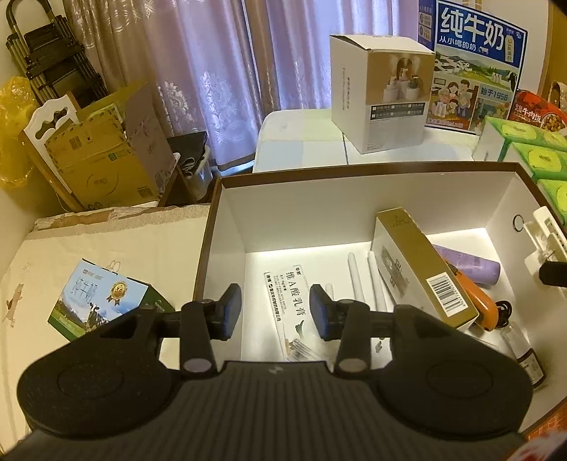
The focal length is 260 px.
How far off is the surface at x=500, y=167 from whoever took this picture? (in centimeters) 21.0 centimeters
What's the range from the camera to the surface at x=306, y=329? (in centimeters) 22.4 centimeters
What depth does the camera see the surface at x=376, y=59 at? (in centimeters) 29.5 centimeters
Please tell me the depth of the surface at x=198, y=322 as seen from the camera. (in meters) 0.085 meters
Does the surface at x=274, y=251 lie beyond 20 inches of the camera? no
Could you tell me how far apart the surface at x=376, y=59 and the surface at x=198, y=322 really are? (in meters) 0.374 meters
